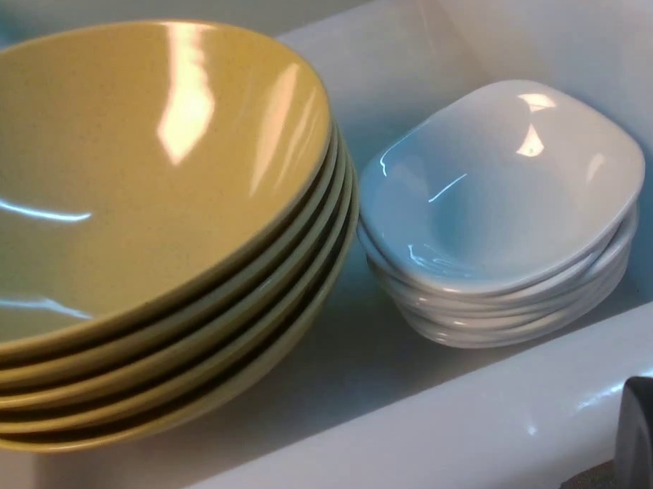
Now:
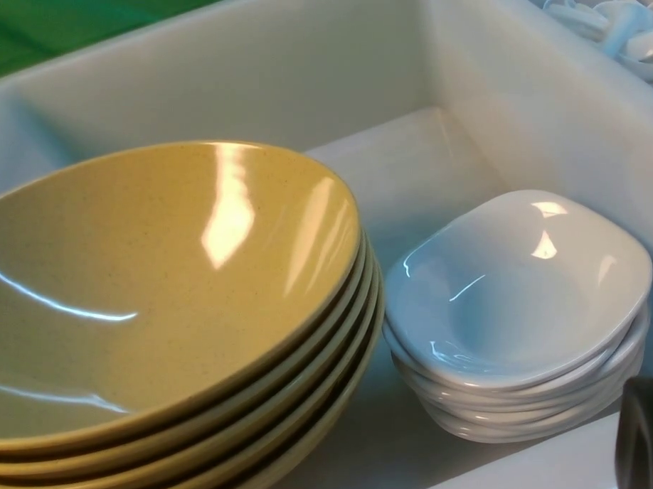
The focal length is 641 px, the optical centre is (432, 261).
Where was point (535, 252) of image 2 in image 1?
[520, 150]
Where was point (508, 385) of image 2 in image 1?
[489, 290]
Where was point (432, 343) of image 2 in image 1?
[410, 247]
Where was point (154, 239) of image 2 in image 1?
[107, 132]
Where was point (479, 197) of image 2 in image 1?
[461, 91]
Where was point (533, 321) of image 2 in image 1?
[516, 223]
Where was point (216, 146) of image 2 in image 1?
[170, 26]
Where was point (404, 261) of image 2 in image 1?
[380, 159]
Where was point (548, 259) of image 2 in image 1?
[534, 157]
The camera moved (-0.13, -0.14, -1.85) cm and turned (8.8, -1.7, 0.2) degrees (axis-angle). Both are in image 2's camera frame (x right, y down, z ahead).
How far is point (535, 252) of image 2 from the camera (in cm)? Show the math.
Same point in image 1: (520, 150)
Lens distortion: small
With the camera's turn undone = (520, 150) rotated by (-8.8, 1.7, -0.2) degrees = (538, 249)
Disparity in x = 538 - 535 = 3 px, too small to triangulate
Depth ≈ 35.7 cm
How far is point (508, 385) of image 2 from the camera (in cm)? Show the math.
Same point in image 1: (489, 290)
Lens distortion: small
With the camera's turn undone = (489, 290) rotated by (-8.8, 1.7, -0.2) degrees = (510, 390)
Disparity in y = 390 - 385 = 5 px, too small to triangulate
Depth ≈ 28.4 cm
